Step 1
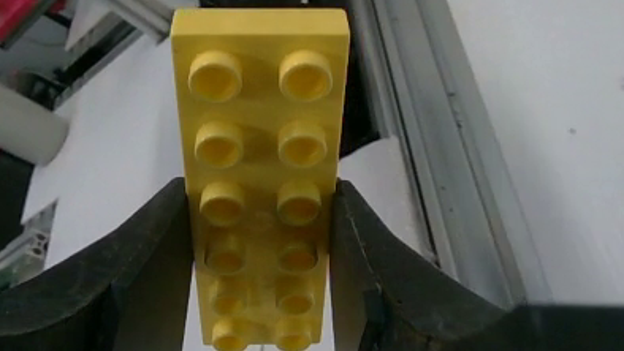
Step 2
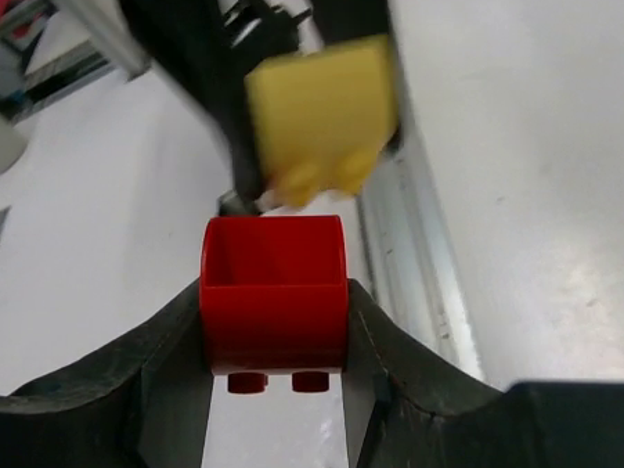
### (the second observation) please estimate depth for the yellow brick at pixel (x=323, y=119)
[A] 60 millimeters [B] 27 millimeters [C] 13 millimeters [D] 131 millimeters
D

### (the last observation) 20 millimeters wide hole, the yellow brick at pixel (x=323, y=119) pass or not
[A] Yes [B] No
B

